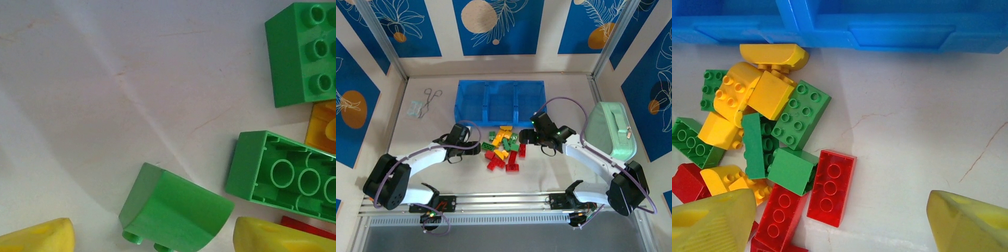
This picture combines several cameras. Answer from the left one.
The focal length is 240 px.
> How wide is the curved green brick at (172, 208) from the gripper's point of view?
3.9 centimeters
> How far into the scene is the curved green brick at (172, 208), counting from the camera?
8.5 centimeters
